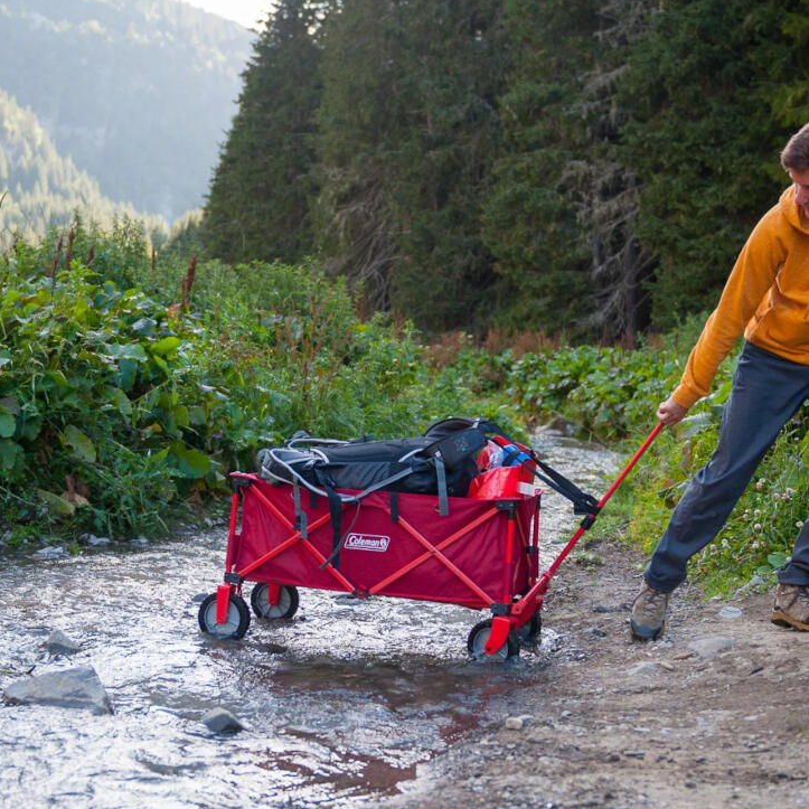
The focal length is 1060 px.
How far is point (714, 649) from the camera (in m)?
4.355
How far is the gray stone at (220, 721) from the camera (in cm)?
352.7
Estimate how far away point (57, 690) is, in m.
3.641
